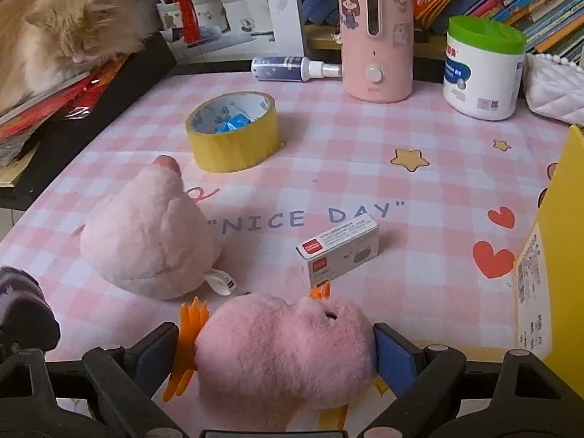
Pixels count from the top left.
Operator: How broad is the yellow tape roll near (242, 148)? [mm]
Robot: The physical width of the yellow tape roll near (242, 148) comes out to 82 mm.
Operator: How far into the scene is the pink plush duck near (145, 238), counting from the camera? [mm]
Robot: The pink plush duck near (145, 238) lies at roughly 201 mm from the camera.
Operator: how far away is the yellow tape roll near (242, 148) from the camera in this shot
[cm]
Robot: The yellow tape roll near (242, 148) lies at roughly 32.4 cm from the camera.
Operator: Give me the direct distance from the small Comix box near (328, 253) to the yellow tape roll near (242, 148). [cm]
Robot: The direct distance between the small Comix box near (328, 253) and the yellow tape roll near (242, 148) works out to 14.7 cm.
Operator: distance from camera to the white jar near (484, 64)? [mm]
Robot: The white jar near (484, 64) lies at roughly 302 mm from the camera.
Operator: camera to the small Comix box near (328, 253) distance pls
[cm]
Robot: Along the camera's viewing axis, the small Comix box near (328, 253) is 22.5 cm out.
